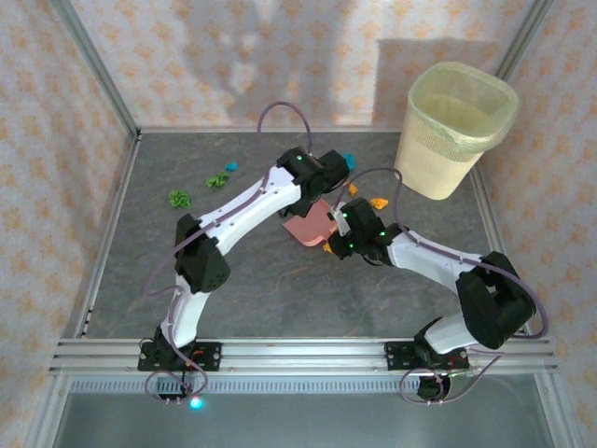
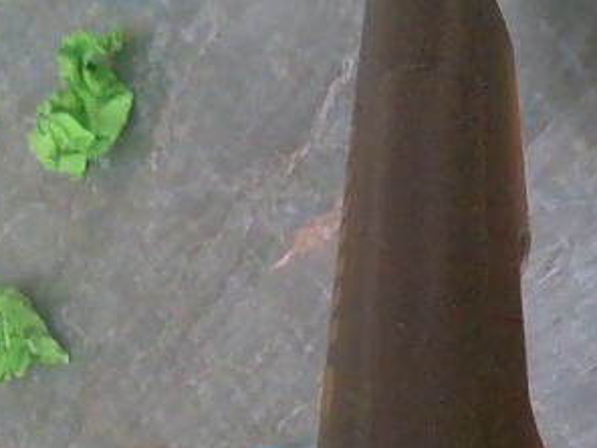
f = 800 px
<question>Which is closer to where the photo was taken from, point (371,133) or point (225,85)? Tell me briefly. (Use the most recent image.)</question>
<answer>Pretty sure it's point (371,133).</answer>
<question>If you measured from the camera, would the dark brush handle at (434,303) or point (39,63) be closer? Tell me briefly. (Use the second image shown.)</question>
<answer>Should be the dark brush handle at (434,303).</answer>
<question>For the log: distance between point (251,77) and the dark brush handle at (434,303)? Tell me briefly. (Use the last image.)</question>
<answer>It comes to 27.5 centimeters.</answer>
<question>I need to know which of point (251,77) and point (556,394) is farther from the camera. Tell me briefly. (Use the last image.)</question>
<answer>That's point (251,77).</answer>
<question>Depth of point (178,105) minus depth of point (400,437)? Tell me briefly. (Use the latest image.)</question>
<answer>29.8 centimeters, approximately.</answer>
